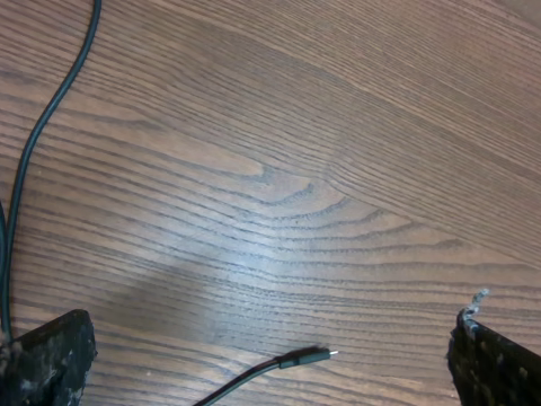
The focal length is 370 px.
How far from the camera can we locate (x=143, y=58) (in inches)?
9.42

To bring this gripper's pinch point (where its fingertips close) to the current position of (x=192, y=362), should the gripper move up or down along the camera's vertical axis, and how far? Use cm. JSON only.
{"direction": "down", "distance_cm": 6.3}

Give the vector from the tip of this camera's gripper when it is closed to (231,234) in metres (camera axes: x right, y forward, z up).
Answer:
(-0.026, 0.147, 0.014)

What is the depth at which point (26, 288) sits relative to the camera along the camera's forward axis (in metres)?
0.199

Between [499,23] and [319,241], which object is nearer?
[319,241]

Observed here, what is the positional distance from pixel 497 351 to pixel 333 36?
0.896 feet

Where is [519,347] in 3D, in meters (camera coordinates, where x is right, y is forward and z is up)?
(0.051, 0.073, -0.030)

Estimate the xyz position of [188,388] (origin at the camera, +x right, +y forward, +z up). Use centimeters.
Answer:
(-4.9, 22.0, -11.2)

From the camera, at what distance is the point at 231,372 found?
0.230 metres

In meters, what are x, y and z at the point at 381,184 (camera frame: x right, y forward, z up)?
(0.088, 0.289, 0.015)

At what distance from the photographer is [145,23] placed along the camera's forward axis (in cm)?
24.3

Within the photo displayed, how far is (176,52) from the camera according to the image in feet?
0.811

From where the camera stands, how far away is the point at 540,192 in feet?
1.158

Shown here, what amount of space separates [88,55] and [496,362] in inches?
9.99

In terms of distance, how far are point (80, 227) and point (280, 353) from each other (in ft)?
0.484

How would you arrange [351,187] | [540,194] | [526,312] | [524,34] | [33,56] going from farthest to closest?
[524,34] > [540,194] > [526,312] > [351,187] > [33,56]

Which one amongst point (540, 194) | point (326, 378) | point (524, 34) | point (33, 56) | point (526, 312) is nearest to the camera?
point (33, 56)

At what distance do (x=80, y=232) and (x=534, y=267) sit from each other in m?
0.380

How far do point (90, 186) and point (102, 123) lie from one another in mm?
40

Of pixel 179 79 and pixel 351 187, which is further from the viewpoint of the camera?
pixel 351 187

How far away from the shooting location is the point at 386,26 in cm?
31.4

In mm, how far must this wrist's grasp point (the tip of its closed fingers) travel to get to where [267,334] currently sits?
155

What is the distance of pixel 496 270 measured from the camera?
31.9cm

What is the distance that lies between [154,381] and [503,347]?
0.646ft

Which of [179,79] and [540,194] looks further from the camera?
[540,194]

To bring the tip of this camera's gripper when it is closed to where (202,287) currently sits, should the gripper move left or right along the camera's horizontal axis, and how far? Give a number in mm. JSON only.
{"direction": "left", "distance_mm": 43}

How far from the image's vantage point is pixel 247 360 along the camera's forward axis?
0.234 metres
